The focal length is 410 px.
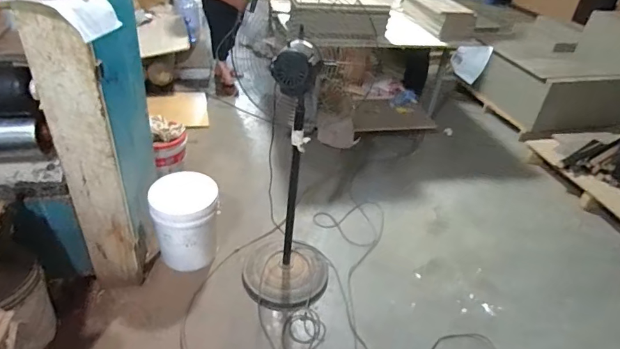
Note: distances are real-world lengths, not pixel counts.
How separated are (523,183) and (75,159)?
244.5 cm

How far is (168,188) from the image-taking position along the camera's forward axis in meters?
1.72

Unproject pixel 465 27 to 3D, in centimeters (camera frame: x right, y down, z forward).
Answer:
(90.0, -85.1, 239.3)

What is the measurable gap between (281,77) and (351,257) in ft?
3.47

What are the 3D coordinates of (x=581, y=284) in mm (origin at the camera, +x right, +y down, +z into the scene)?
(1267, 512, 1934)

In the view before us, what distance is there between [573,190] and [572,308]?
36.78 inches

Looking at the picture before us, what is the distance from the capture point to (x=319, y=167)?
2643mm

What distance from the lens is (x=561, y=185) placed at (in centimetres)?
253.8

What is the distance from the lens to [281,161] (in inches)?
85.16

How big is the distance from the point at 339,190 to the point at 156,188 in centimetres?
113.6

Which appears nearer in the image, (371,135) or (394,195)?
(394,195)

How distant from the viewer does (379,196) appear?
2488 millimetres

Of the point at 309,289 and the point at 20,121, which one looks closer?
the point at 20,121

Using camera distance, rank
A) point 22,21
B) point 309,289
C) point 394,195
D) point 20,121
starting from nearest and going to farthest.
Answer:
point 22,21, point 20,121, point 309,289, point 394,195

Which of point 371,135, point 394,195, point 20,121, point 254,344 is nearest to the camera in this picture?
point 20,121

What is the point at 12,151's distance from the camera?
140.9 cm

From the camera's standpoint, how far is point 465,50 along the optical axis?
2461 mm

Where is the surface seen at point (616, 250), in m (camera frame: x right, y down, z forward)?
(1.582, 0.391, 2.138)

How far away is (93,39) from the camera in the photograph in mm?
1171

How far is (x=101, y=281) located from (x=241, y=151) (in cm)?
103.1

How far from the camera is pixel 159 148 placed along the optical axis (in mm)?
2072

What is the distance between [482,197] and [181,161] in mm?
1754

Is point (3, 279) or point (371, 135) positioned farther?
point (371, 135)
